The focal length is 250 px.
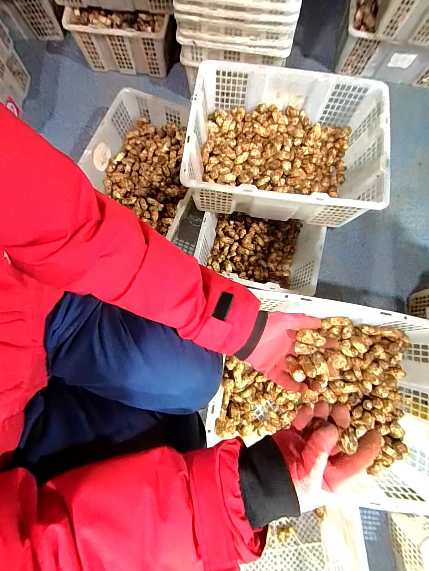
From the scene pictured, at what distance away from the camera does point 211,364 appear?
347 millimetres

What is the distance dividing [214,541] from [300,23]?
167.7 cm

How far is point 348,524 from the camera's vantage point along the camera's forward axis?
620mm

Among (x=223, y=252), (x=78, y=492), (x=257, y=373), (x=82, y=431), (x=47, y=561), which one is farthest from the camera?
(x=223, y=252)

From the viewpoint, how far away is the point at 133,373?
1.079ft

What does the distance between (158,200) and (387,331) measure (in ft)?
2.354

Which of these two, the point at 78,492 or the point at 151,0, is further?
the point at 151,0

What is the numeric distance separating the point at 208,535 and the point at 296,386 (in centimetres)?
20.1

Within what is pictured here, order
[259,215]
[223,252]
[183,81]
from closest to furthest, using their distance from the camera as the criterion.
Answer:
[259,215], [223,252], [183,81]

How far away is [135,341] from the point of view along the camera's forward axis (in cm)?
34.0

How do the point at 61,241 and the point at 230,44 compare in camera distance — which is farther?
the point at 230,44

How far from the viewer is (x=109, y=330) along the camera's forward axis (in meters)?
0.344

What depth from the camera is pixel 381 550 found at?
706 mm

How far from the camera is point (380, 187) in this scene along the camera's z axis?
579mm

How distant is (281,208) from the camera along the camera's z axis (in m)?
0.646

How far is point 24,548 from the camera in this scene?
21.7 cm

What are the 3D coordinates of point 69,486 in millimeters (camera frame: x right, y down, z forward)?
(-152, 211, 261)

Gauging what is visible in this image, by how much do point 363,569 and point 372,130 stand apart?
1.056 meters

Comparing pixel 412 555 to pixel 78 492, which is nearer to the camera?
pixel 78 492

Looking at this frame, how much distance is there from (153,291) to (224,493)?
226mm

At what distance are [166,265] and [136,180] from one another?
60.5 centimetres

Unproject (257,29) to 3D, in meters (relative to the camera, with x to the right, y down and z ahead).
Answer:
(0.124, -0.749, 0.726)

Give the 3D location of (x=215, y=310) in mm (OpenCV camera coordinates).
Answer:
(2, 34, 335)
